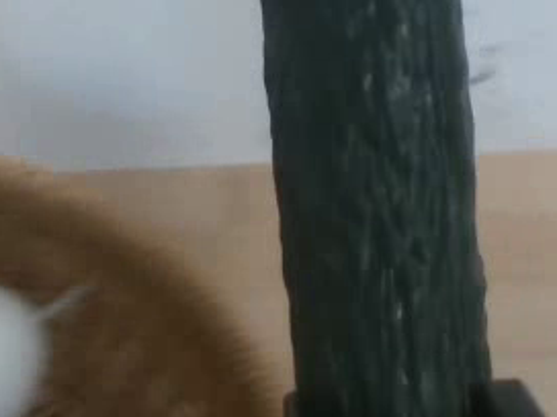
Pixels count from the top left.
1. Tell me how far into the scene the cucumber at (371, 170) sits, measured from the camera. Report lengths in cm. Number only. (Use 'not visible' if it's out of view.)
16.4
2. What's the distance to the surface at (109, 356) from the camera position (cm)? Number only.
35.6
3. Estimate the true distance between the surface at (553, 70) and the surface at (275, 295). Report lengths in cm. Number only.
12.4
